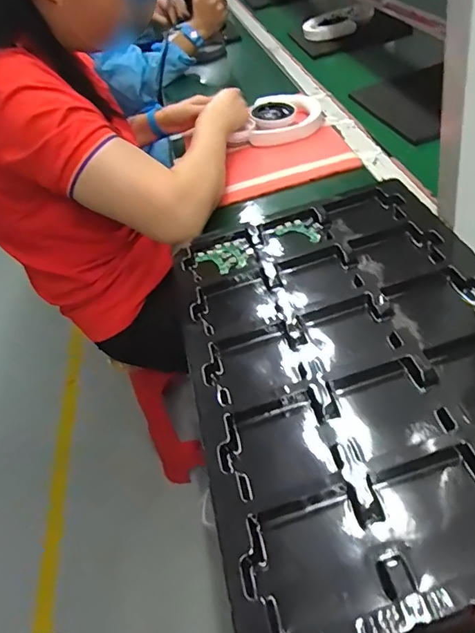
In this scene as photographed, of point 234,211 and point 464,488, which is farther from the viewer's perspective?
point 234,211

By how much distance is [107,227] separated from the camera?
31.16 inches

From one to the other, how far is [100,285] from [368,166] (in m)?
0.487

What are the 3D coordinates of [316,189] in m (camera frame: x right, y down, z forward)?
(0.124, -0.199, 0.734)

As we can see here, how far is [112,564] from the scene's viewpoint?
1.159 metres

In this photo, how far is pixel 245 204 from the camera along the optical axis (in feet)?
2.441

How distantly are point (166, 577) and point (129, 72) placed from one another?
1.193m

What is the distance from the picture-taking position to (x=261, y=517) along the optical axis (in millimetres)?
353

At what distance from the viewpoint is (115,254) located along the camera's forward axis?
0.831 metres

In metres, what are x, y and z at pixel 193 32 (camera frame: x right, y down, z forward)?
(-0.111, -0.723, 1.183)

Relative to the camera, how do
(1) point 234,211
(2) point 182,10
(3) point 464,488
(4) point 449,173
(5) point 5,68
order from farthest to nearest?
1. (2) point 182,10
2. (1) point 234,211
3. (5) point 5,68
4. (4) point 449,173
5. (3) point 464,488

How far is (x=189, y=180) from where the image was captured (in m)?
0.639

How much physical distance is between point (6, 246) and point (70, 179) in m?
0.228

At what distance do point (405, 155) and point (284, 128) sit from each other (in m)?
0.234

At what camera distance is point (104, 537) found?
119.2 cm

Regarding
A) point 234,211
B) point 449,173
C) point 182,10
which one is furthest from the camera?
point 182,10

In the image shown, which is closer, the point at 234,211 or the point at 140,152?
the point at 140,152

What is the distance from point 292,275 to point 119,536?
0.925 m

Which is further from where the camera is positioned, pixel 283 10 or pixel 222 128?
pixel 283 10

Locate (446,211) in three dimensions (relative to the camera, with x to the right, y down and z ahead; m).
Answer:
(0.230, -0.115, 0.510)

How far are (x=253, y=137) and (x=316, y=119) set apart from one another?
0.124m

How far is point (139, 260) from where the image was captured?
33.53 inches

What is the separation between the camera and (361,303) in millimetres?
477
